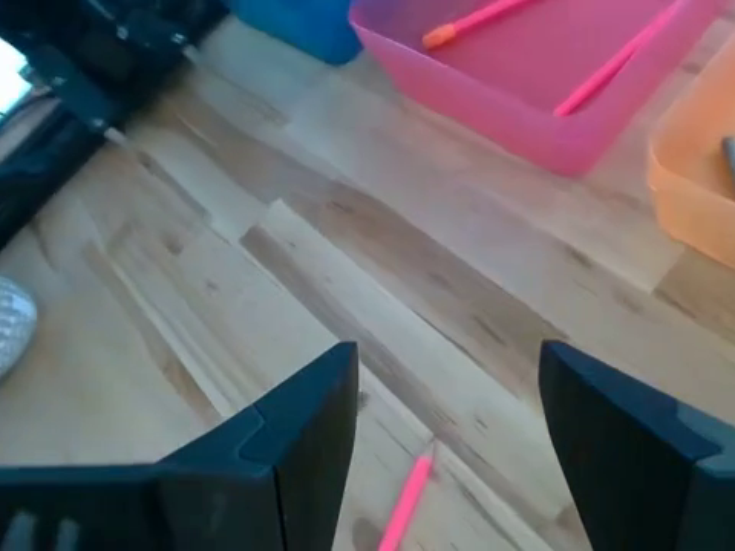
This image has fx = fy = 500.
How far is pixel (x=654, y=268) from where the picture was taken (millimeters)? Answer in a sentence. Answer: The camera sees pixel (x=654, y=268) at a depth of 257 mm.
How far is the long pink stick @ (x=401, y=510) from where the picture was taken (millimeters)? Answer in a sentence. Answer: The camera sees the long pink stick @ (x=401, y=510) at a depth of 260 mm.
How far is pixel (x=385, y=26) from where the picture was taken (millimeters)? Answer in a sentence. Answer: The camera sees pixel (x=385, y=26) at a depth of 369 mm.
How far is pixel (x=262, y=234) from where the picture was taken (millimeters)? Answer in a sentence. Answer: The camera sees pixel (x=262, y=234) at a depth of 376 mm.
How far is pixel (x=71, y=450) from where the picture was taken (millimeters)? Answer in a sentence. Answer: The camera sees pixel (x=71, y=450) at a depth of 368 mm.
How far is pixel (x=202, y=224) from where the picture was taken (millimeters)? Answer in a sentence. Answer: The camera sees pixel (x=202, y=224) at a depth of 405 mm.
